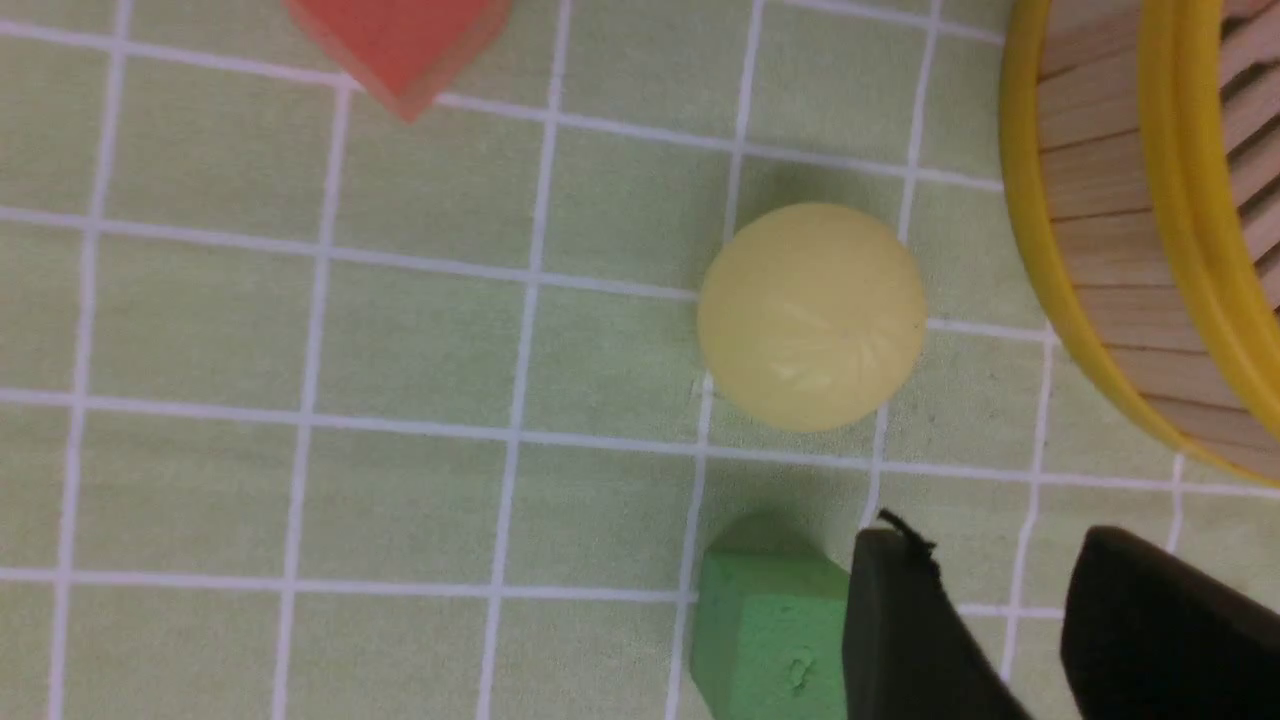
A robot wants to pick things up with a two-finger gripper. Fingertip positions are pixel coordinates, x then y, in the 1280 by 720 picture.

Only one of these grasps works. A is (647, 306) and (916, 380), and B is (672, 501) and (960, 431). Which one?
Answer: A

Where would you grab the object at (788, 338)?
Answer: [[786, 465], [800, 165]]

